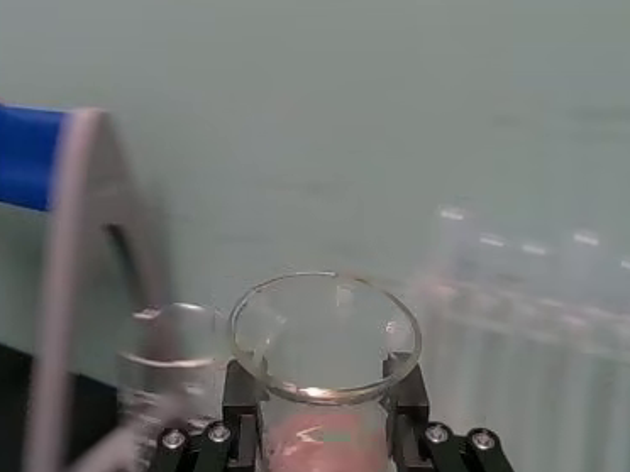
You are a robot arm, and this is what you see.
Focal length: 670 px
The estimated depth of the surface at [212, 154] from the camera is 50.0 cm.
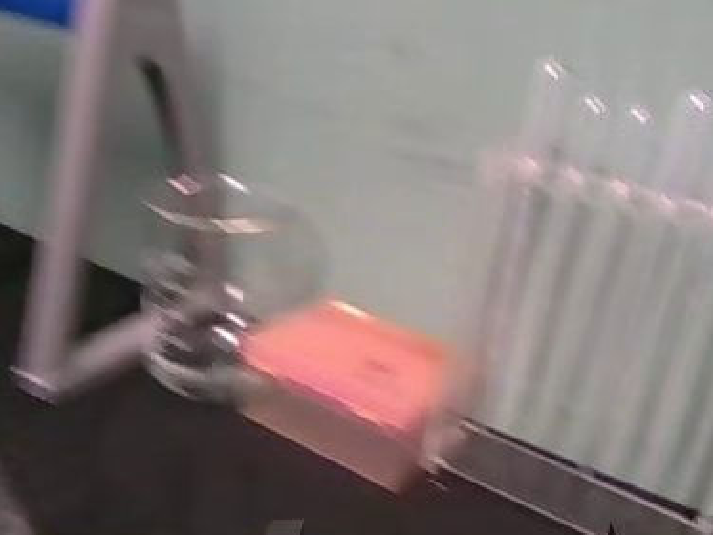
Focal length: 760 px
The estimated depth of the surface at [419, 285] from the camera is 48.4 cm.
